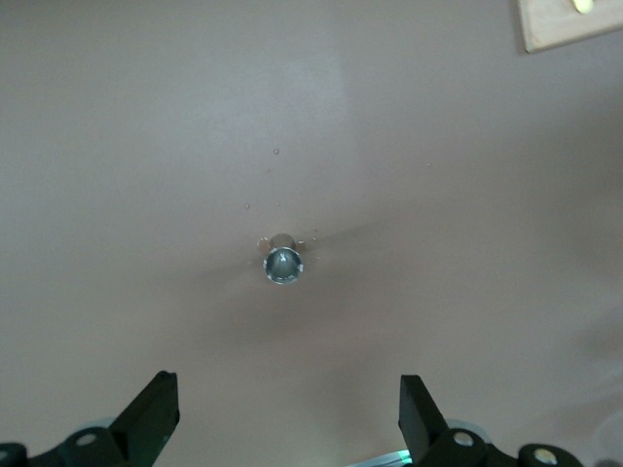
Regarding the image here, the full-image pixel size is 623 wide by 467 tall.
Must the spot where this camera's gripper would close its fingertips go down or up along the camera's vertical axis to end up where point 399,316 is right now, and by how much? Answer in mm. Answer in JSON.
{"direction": "down", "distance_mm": 70}

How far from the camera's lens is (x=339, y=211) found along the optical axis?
581 millimetres

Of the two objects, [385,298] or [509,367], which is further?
[509,367]

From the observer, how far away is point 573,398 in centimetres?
70.2

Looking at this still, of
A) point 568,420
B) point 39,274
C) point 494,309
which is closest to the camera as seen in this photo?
point 39,274

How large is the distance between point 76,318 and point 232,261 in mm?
251

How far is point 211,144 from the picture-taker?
53.8 centimetres

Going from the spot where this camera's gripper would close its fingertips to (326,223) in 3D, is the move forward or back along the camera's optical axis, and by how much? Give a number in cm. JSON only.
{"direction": "forward", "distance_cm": 41.8}

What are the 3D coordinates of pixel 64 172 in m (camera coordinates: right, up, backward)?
(-0.350, 0.091, -0.524)

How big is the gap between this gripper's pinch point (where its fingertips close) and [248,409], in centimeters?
52.8

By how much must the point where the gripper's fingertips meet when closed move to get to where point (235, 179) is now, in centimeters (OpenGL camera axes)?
(-10.6, 14.7, -38.8)

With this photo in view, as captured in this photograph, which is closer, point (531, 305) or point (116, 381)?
point (116, 381)

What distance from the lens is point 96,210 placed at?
0.539 metres

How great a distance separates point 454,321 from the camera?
2.108ft

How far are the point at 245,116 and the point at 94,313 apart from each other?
0.374 meters

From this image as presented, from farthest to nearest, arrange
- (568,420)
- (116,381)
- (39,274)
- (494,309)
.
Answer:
(568,420), (494,309), (116,381), (39,274)

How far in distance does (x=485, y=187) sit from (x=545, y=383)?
1.289 ft

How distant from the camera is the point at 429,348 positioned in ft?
2.125

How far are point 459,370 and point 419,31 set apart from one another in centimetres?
55.6

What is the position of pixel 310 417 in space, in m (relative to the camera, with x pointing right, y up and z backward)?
(-0.008, -0.311, -0.648)

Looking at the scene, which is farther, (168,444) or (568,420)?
(568,420)

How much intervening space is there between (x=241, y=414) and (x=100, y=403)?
0.738 feet

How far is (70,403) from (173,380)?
59.5cm

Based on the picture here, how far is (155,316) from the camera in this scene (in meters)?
0.581

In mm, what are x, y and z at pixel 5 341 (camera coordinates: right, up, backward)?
(-464, -155, -561)

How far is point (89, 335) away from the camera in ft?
1.885

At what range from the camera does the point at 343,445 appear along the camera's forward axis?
667 millimetres
